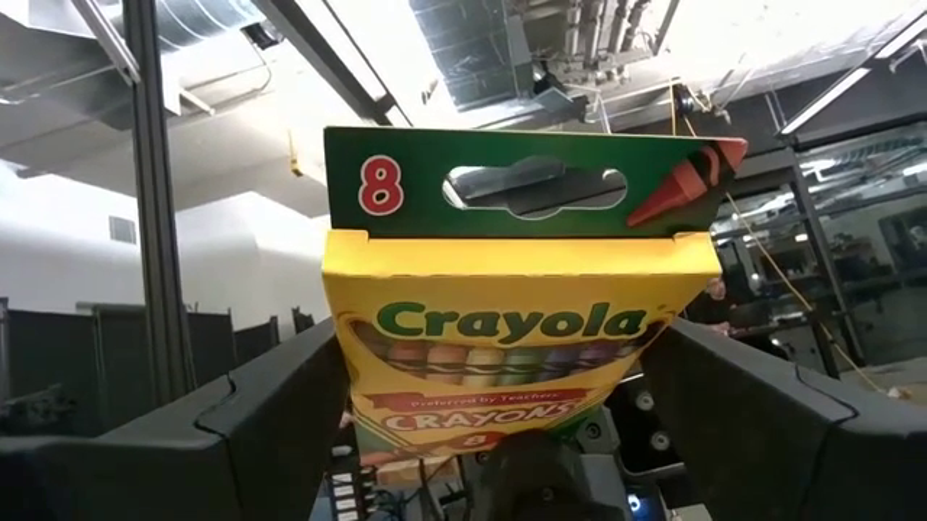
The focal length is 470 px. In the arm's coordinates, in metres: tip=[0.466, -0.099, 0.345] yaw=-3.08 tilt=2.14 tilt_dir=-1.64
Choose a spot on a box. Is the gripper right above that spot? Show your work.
Box: at (506, 333)
Where the gripper would land: (513, 371)
Offset right in the picture ~ -0.002 m
Offset up in the picture ~ -0.017 m, ignoring height (the point only appears above the landing spot because of the viewpoint)
Picture right, in the arm's axes = (cos(yaw), sin(yaw)) = (cos(-3.08), sin(-3.08)) = (-0.998, -0.062)
Picture up, in the arm's axes = (-sin(yaw), cos(yaw)) = (0.062, -0.998)
Move = offset right * picture right + offset up * picture up = -0.002 * (-0.998, -0.062) + (-0.017) * (0.062, -0.998) = (0.001, 0.017) m
New position = tip + move = (0.466, -0.099) + (0.001, 0.017) = (0.467, -0.082) m
Length of the move = sqrt(0.001**2 + 0.017**2) = 0.017 m
Lined up (within 0.02 m)? 0.017 < 0.02, so yes
